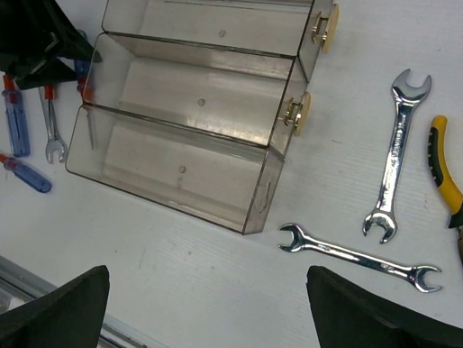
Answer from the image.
For the gripper to distance itself from the small wrench near (55, 144), does it need to move left or right?
Right
Suppose the gripper extends 200 mm forward. Do the fingertips end up beyond the point level with the small wrench near (55, 144)? (yes/no)
No
In what sideways direction, relative to this photo, does the blue-handled screwdriver near (22, 171) have to be moved to line up with the gripper?
Right
